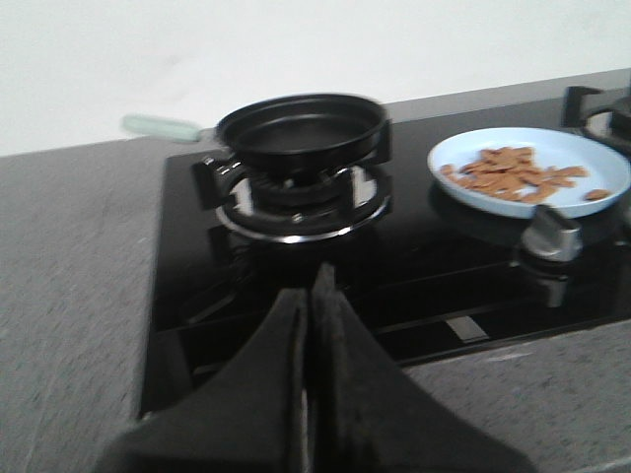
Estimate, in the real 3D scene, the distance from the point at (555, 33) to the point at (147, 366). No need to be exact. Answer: About 31 inches.
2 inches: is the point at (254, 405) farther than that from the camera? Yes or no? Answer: Yes.
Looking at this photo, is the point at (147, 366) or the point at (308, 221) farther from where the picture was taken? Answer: The point at (308, 221).
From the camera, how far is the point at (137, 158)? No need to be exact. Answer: About 26 inches.
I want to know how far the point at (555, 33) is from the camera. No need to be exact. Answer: About 31 inches.
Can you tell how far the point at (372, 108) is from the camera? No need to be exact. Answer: About 19 inches.
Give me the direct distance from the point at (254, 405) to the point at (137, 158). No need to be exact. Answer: About 25 inches.
